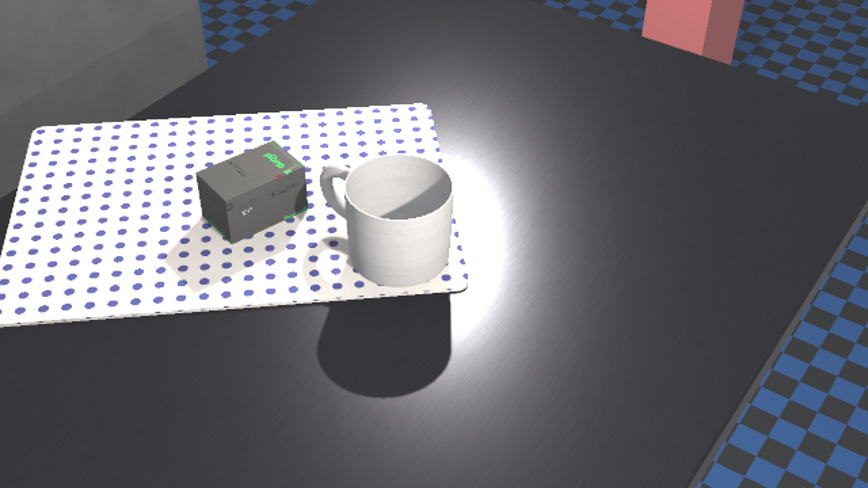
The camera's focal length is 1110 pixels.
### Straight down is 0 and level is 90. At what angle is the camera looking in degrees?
around 49°

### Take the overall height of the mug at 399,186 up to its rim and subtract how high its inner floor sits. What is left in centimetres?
around 6.1 centimeters

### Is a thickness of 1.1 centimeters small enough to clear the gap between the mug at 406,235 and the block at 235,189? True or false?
true

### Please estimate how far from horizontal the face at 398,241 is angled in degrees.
around 89°

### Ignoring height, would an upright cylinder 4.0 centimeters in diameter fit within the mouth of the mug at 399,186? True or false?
true

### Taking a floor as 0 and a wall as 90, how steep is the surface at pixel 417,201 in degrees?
around 87°

